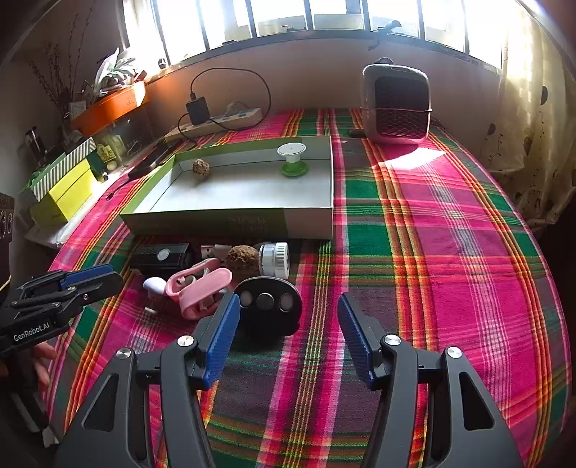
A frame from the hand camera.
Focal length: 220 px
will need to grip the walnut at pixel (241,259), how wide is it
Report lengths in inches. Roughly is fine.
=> 1in, roughly.
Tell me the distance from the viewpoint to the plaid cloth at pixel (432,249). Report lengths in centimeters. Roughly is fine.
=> I'd estimate 16cm.
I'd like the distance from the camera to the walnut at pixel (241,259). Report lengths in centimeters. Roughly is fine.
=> Around 15cm.
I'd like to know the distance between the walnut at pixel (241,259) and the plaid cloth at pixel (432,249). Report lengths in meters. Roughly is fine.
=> 0.16m or so.
